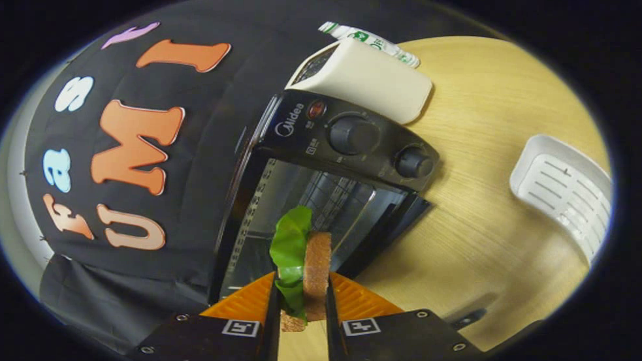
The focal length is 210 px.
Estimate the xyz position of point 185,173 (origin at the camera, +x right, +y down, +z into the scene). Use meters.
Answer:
(-0.455, -0.037, 0.619)

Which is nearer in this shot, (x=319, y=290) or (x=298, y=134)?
(x=319, y=290)

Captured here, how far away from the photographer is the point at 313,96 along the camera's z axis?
0.437 feet

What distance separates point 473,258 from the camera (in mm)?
150

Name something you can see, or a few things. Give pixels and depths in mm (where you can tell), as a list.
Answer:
- desk [486, 219]
- oven [336, 154]: 156 mm
- sandwich [309, 265]: 113 mm

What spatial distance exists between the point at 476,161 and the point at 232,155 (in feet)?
2.152

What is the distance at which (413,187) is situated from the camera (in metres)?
0.204

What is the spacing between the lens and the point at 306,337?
0.319 metres

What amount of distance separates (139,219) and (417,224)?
2.979 feet

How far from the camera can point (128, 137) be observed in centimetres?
48.3

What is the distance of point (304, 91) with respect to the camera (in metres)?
0.131

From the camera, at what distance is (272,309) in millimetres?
84

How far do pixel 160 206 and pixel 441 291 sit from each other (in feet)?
2.802

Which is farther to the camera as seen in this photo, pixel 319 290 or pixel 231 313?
pixel 319 290

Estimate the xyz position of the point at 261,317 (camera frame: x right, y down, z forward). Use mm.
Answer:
(-26, 71, 75)

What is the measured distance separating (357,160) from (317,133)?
0.135ft

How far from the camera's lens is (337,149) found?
154 mm

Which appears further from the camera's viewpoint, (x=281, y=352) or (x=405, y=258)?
(x=281, y=352)
